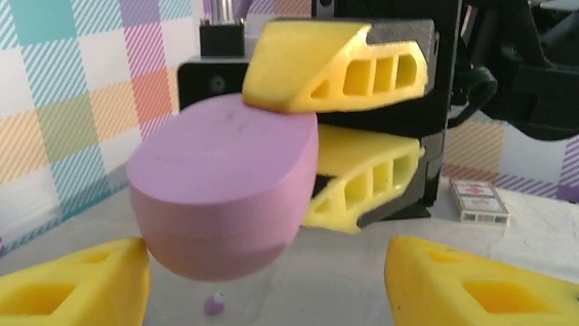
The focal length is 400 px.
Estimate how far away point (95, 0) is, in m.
0.629
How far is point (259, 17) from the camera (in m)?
0.854
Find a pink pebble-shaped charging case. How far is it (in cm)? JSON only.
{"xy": [222, 178], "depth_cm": 8.1}
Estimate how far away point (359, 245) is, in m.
0.507
